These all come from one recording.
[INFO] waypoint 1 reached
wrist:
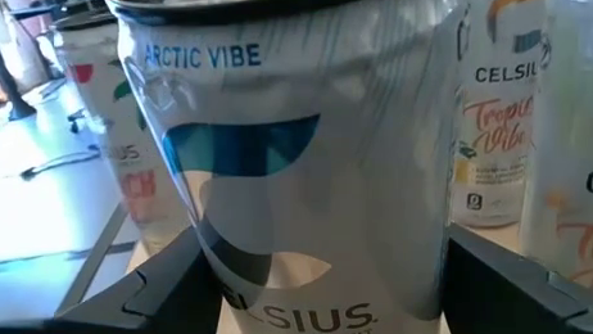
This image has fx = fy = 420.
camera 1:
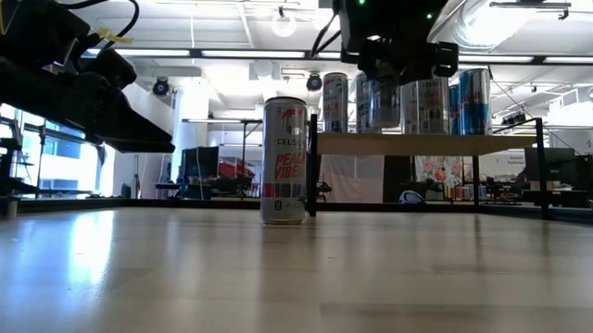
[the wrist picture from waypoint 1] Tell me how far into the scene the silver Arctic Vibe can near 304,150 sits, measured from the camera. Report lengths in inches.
roughly 2.3 inches
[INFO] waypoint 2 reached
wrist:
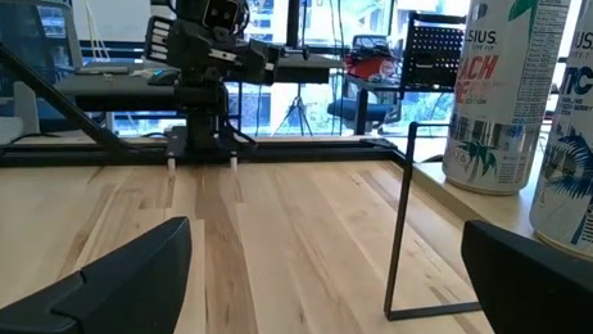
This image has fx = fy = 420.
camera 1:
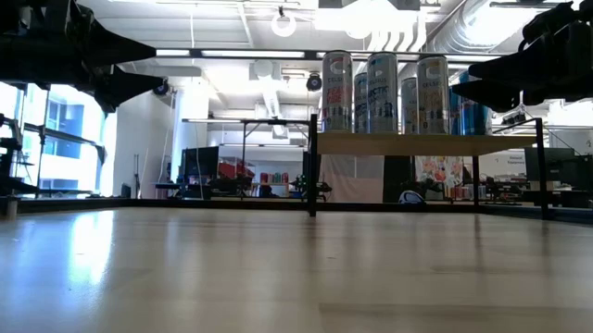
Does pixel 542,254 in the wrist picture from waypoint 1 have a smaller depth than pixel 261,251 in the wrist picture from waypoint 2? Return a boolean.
true
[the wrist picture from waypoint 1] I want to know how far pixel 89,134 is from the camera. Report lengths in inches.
roughly 135.2 inches
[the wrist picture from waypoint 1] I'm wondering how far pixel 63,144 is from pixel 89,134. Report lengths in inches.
roughly 8.2 inches
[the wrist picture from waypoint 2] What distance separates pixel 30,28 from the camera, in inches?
roughly 83.0 inches
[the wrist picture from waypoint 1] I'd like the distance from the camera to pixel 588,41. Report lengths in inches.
roughly 4.2 inches
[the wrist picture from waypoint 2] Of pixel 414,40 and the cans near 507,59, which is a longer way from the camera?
pixel 414,40
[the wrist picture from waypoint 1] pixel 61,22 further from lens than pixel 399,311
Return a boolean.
true
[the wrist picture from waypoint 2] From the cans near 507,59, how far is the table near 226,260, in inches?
roughly 13.2 inches
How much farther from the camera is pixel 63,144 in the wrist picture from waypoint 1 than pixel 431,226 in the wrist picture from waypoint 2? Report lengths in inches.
109.3 inches
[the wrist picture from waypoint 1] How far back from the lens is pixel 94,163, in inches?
roughly 115.7 inches
